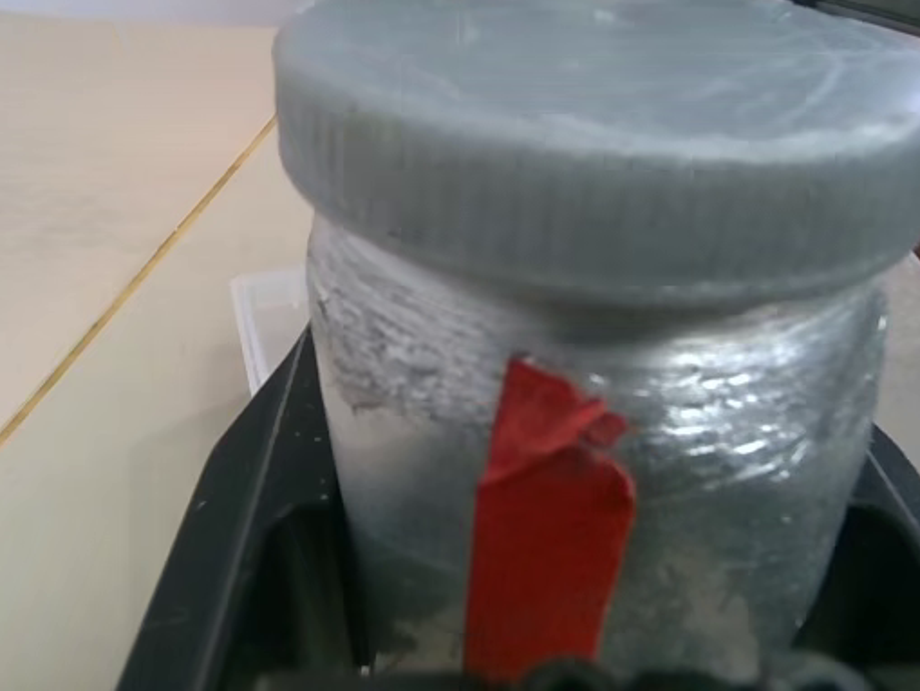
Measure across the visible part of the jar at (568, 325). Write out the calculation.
Actual size: about 4.8 cm
Edge pixels: (313, 319), (883, 334)
Apparent size = sqrt((883 - 313)^2 + (334 - 319)^2) = 570 px
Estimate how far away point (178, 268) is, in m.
0.314
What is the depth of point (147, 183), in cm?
37.9
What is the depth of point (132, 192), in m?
0.372
